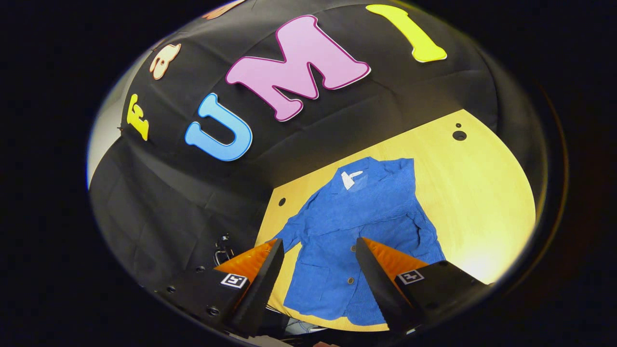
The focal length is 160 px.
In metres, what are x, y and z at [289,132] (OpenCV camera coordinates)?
(-0.076, -0.193, 0.569)

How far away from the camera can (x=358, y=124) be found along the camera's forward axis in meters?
0.51

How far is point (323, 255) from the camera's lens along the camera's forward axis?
44.0 centimetres

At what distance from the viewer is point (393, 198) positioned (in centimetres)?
38.7

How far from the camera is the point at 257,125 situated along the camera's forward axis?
0.54m

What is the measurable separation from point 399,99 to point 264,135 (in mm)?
524

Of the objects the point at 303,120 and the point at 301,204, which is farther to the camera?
the point at 301,204

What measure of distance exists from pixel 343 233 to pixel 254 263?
396mm

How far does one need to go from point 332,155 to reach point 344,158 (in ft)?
0.18

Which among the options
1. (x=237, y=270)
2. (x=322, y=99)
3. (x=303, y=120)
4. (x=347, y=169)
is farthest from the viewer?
(x=347, y=169)

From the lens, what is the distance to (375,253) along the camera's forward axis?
10.7 cm

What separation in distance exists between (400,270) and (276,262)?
0.10 meters

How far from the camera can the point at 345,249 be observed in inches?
15.74

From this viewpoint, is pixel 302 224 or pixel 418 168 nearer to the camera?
pixel 418 168

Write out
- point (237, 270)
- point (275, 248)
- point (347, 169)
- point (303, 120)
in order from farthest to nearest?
point (347, 169)
point (303, 120)
point (275, 248)
point (237, 270)

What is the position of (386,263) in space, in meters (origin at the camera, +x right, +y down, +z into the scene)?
(0.058, 0.073, 0.089)

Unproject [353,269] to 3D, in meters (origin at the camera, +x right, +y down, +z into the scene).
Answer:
(0.120, 0.284, 0.341)

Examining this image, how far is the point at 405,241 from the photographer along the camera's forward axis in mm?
293

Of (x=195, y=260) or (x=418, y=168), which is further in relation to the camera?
(x=195, y=260)

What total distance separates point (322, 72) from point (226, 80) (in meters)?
0.32

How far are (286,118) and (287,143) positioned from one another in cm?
13.6

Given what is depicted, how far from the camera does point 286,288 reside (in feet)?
1.43

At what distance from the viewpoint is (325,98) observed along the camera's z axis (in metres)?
0.43
